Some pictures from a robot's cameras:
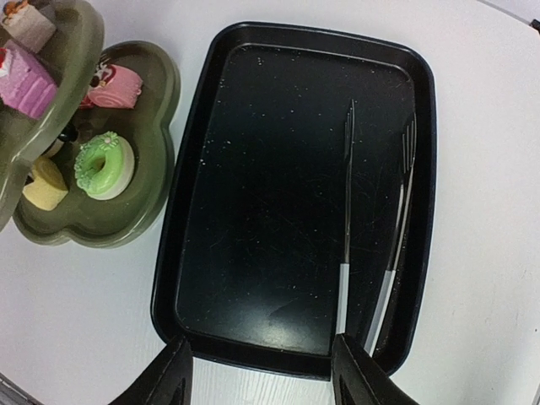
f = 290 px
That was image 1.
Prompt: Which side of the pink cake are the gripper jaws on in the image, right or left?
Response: right

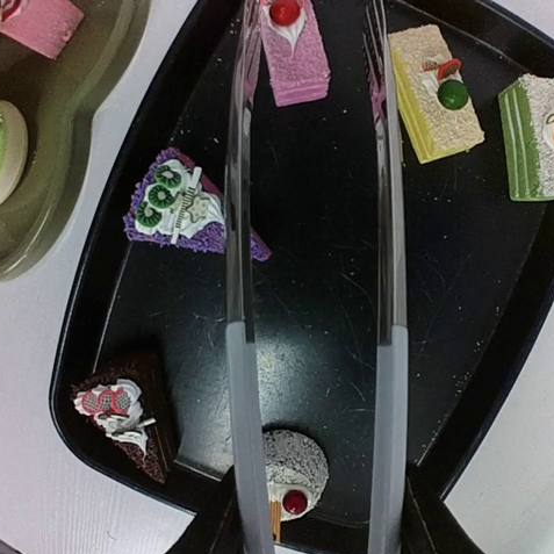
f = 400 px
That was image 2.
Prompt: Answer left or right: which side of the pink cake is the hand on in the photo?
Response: right

